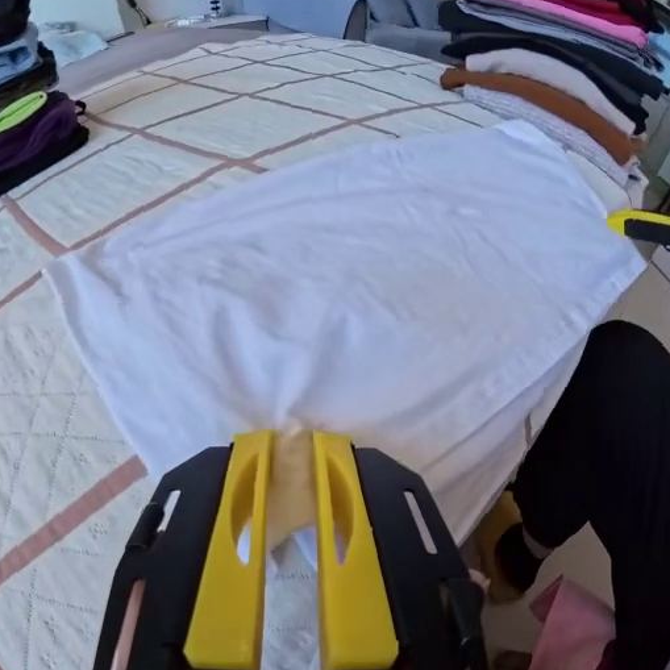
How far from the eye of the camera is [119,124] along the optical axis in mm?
457

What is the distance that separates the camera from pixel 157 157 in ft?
1.216

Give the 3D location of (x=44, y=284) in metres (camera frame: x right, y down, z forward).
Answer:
(-0.221, -0.054, 0.235)

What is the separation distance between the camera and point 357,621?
0.056 meters

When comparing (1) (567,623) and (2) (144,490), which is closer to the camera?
(2) (144,490)

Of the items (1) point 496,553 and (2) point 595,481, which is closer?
(2) point 595,481

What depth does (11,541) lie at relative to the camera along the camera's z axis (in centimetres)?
11.9

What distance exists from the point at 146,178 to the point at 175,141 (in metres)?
0.095

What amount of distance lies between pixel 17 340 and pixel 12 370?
2.8cm

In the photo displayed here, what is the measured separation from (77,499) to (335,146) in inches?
15.99

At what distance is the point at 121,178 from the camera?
1.119ft

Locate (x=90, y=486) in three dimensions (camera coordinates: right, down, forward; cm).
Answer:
(-12.3, 7.0, 14.7)

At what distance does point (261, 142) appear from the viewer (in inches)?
15.54

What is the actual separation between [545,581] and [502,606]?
0.429 ft

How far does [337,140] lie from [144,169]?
21.2 cm

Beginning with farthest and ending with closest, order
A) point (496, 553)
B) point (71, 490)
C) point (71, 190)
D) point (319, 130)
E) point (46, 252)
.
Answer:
point (496, 553)
point (319, 130)
point (71, 190)
point (46, 252)
point (71, 490)

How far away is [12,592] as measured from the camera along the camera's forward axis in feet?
0.338

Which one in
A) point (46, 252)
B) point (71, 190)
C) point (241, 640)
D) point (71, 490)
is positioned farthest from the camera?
point (71, 190)

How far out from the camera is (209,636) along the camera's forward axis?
49mm

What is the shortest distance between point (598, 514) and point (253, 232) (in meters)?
0.500

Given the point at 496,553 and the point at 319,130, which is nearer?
the point at 319,130

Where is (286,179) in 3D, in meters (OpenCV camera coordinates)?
(-0.039, -0.142, 0.328)

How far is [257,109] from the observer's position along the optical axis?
0.475 metres
